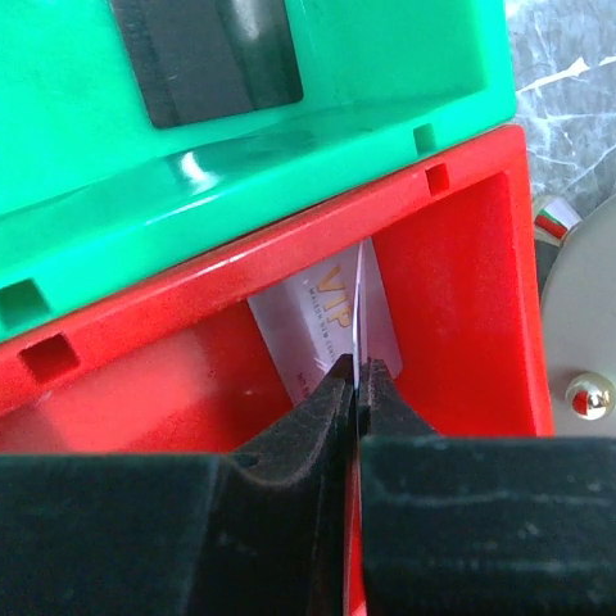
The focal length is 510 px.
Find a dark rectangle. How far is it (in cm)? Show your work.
Location: (211, 58)
Edges: (132, 65), (291, 34)
Span in pixels = sqrt((291 - 132)^2 + (65 - 34)^2) = 162 px
Physical span: about 5.2 cm
Distance = focal length * physical span / span in pixels = 510 * 5.2 / 162 = 16.4 cm
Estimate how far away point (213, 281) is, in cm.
9.3
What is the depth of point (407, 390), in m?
0.229
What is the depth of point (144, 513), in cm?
3.1
